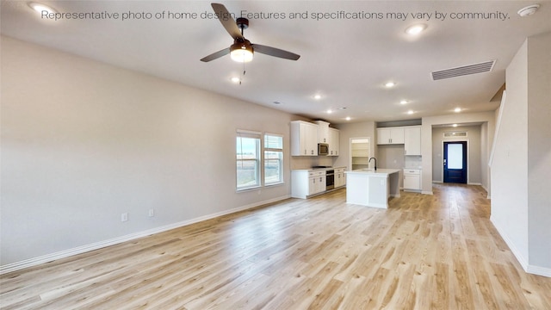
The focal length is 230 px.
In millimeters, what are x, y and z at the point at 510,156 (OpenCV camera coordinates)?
(3254, 18, 3248)

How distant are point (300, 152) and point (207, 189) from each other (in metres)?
3.26

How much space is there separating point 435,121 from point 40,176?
960 cm

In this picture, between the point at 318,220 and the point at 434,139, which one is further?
the point at 434,139

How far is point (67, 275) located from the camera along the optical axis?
2578mm

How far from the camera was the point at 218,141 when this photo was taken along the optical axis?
16.5 ft

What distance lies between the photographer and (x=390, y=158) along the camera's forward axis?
9.19 metres

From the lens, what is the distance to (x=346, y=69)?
3.59 m

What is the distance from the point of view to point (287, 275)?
2.57 m

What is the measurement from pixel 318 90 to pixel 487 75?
276 centimetres

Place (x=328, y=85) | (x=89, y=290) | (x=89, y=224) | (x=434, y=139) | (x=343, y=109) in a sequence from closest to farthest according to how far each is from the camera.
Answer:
(x=89, y=290)
(x=89, y=224)
(x=328, y=85)
(x=343, y=109)
(x=434, y=139)

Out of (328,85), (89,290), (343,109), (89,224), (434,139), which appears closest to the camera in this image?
(89,290)

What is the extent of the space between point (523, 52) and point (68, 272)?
586 cm

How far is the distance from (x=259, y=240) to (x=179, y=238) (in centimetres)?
127

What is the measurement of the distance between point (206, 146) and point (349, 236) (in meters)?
3.16

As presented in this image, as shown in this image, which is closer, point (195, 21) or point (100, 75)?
point (195, 21)

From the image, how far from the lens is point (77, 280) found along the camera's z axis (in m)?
2.49

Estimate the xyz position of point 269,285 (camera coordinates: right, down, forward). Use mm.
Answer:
(-57, 1320, 2369)

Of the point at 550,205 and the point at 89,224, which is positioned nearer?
the point at 550,205

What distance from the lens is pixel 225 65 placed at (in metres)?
3.51

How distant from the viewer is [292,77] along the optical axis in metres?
3.97

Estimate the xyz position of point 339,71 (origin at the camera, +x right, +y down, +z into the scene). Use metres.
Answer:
(1.02, -1.32, 3.71)

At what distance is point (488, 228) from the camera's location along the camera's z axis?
13.5 feet
